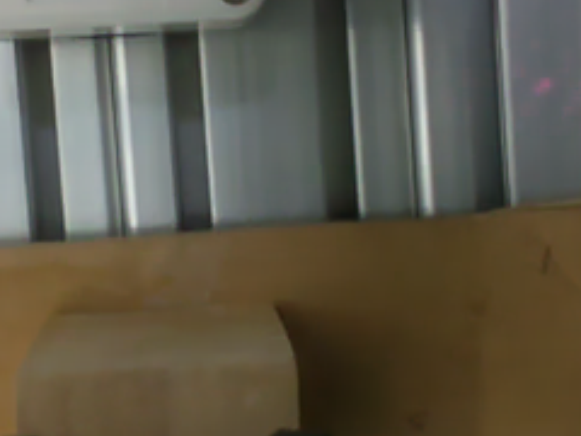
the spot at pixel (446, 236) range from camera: 29.1 cm
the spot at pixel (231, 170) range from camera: 29.0 cm
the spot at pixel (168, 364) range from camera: 20.3 cm
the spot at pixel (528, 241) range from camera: 29.3 cm
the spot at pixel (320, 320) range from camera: 29.1 cm
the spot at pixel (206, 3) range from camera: 21.7 cm
